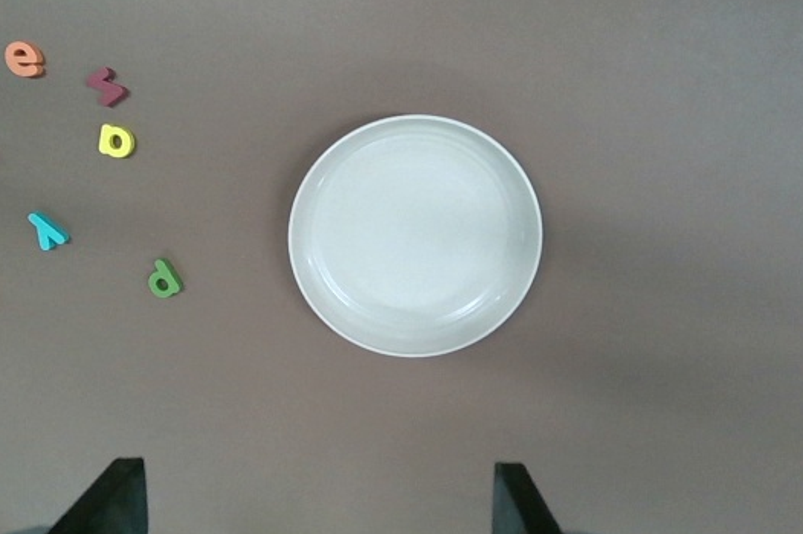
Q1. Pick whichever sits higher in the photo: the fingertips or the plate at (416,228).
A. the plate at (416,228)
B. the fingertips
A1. A

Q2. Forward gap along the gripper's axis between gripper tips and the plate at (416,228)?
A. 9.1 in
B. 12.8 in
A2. B

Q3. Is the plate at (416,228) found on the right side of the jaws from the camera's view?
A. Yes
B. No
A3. A

